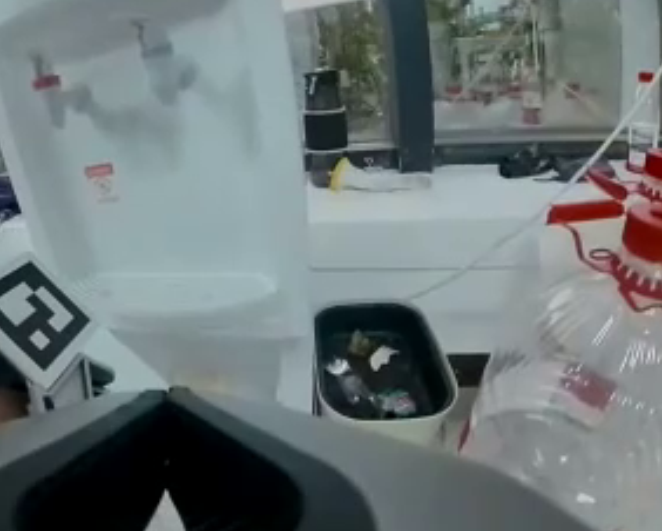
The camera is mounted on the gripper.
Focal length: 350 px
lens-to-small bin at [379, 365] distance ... 65.9 cm
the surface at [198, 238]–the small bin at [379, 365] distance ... 44.1 cm
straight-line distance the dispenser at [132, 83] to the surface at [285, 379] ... 37.6 cm
